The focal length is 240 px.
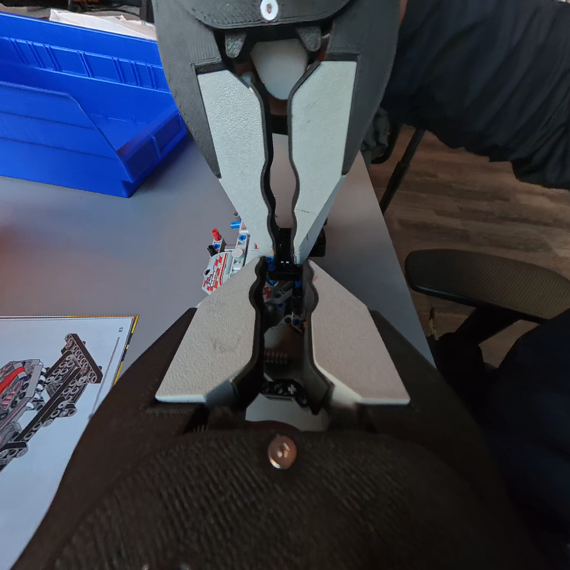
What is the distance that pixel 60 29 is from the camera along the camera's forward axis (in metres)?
0.312

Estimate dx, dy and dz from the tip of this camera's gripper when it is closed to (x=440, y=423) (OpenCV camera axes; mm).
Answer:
(38, 49, -94)

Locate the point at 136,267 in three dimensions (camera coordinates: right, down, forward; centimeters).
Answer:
(-13.7, -1.6, 22.0)

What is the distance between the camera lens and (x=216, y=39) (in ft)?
0.304

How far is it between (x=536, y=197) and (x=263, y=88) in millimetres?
2721

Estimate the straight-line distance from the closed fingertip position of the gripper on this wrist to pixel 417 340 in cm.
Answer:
14.5

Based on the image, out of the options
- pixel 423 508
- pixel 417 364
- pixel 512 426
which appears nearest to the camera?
pixel 423 508

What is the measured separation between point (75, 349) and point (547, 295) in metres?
0.513

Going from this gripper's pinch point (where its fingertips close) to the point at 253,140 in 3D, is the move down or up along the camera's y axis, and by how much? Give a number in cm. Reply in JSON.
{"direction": "up", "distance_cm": 5.1}

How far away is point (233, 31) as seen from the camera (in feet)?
0.294

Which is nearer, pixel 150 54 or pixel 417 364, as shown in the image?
pixel 417 364

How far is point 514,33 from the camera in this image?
0.542ft

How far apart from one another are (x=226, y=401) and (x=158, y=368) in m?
0.023

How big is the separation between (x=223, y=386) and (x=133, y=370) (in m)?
0.028

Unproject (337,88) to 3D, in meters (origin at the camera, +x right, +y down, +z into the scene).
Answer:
(0.021, -0.079, 0.096)

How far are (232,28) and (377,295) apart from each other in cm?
21.1

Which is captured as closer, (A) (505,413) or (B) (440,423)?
(B) (440,423)

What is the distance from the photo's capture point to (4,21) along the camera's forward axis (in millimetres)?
310

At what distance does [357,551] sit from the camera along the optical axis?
1.50 inches

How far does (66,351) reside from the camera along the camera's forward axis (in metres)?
0.170

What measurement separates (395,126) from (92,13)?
94.8 cm

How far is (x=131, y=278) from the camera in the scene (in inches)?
8.39

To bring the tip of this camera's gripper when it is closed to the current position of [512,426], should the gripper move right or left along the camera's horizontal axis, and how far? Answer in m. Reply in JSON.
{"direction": "right", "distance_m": 0.170}

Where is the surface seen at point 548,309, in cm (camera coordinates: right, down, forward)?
(33.0, 3.0, 29.9)

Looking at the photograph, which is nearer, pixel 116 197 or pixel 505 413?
pixel 505 413

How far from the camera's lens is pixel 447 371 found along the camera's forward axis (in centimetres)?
27.6

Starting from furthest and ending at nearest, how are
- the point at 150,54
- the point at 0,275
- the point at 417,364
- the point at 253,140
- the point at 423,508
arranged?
1. the point at 150,54
2. the point at 0,275
3. the point at 253,140
4. the point at 417,364
5. the point at 423,508
